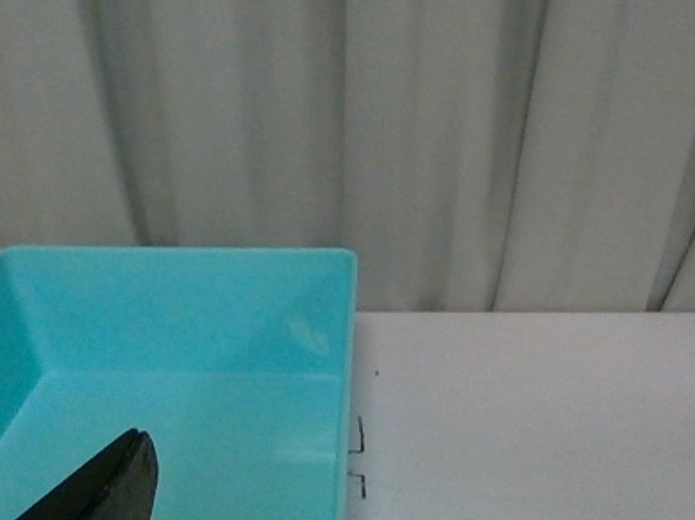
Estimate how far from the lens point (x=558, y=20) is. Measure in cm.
45.3 cm
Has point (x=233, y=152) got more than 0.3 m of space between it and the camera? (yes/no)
yes
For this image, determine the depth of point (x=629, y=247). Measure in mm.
554 mm
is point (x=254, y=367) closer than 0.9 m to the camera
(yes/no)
yes
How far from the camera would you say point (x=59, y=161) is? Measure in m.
0.511 m
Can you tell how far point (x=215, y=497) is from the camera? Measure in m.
0.419 m
